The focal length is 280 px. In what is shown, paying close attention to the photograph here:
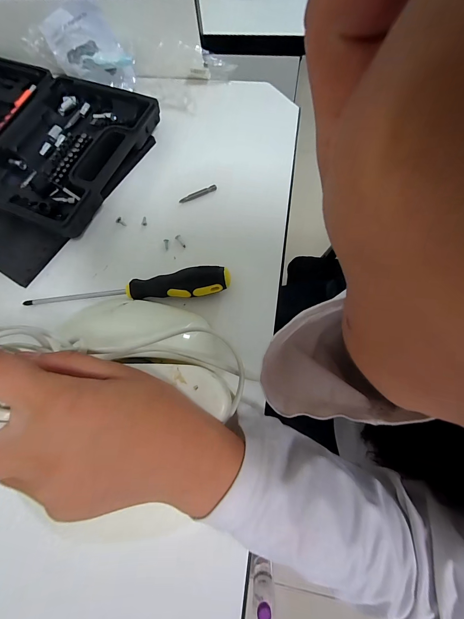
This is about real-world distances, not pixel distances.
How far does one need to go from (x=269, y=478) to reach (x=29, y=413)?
0.443 feet

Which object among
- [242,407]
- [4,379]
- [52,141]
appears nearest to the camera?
[4,379]

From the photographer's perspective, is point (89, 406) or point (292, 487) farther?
point (292, 487)

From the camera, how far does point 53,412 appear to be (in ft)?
0.442

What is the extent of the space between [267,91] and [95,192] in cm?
27.9

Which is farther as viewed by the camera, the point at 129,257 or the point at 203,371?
the point at 129,257

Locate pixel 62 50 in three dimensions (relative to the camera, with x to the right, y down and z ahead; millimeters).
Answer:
(-233, -356, 373)

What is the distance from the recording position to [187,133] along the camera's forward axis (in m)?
0.379

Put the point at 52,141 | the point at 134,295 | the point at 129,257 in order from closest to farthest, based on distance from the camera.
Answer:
the point at 134,295, the point at 129,257, the point at 52,141

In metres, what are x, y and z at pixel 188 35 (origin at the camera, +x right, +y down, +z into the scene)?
(-0.057, -0.358, 0.355)

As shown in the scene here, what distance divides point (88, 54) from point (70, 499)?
19.26 inches

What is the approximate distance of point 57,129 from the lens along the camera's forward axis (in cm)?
35.7

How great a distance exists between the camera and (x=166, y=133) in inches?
14.90

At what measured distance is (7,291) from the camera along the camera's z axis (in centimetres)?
31.0

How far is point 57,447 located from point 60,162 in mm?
324

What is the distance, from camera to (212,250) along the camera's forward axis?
1.049 ft

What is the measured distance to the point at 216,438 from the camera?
16.8 cm

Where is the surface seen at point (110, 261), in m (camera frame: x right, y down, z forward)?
(-0.140, -0.055, 0.319)

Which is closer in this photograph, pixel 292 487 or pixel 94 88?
pixel 292 487

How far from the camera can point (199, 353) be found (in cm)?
25.3

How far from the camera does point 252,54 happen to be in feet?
1.436

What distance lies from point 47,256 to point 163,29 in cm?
32.5

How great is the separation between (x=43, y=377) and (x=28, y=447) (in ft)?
0.103
